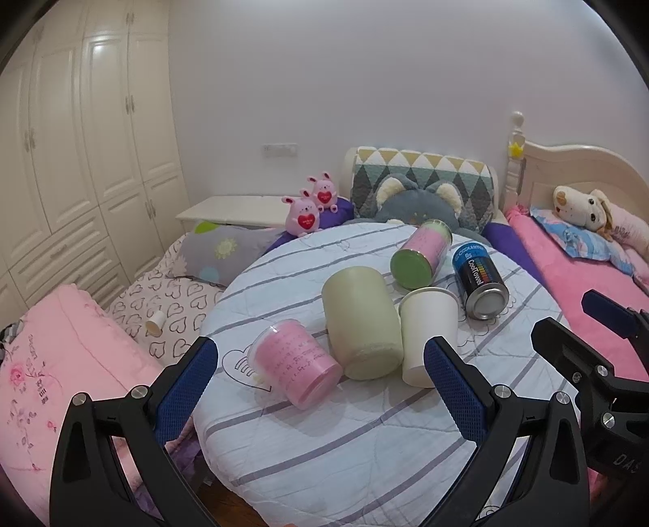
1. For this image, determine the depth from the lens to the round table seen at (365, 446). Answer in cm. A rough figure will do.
The camera is 17 cm from the round table seen at (365, 446).
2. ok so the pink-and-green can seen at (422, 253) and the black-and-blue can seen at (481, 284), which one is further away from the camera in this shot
The pink-and-green can, it's more distant.
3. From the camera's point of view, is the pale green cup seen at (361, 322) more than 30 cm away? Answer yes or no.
No.
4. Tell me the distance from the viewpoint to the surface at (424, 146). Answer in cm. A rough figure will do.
It's roughly 105 cm from the lens.
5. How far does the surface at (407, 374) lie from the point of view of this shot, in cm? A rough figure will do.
Its depth is about 21 cm.
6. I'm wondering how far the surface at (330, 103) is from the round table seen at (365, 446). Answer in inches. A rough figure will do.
roughly 53 in
